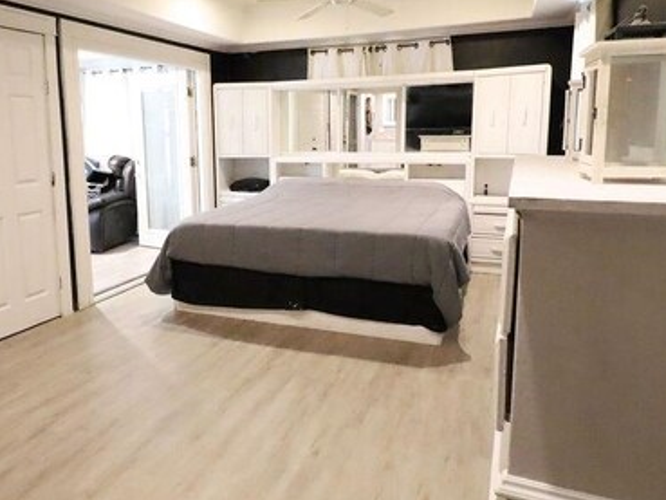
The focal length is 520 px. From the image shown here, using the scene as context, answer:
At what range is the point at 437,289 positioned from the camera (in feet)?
10.3

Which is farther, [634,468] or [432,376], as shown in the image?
[432,376]

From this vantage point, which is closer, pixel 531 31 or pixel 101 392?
pixel 101 392

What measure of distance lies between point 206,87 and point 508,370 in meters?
5.05

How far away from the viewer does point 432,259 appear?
312cm

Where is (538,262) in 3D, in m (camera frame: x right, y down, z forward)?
(0.32, 0.02, 0.90)

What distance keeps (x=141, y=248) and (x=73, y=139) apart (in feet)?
7.95

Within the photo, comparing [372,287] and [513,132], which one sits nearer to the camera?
[372,287]

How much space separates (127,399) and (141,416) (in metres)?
0.19

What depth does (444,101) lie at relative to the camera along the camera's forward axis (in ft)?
16.9

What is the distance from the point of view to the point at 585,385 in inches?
36.9

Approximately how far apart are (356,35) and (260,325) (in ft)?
10.2

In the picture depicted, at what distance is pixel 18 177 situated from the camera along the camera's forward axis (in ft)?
10.5

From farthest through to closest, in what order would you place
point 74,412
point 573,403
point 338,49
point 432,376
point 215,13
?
point 338,49, point 215,13, point 432,376, point 74,412, point 573,403

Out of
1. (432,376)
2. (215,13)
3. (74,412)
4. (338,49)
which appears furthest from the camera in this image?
(338,49)

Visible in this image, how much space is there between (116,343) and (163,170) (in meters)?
3.14

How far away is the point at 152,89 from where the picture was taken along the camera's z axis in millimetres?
5734

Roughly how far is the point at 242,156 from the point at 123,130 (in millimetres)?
1793

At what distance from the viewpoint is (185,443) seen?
7.36ft

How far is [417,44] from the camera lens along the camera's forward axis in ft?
16.9

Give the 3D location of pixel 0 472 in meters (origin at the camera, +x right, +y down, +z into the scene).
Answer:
(-1.33, 0.88, 1.98)

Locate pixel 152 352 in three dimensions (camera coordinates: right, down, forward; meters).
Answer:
(-1.11, 0.62, 3.10)

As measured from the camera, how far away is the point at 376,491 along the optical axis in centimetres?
204
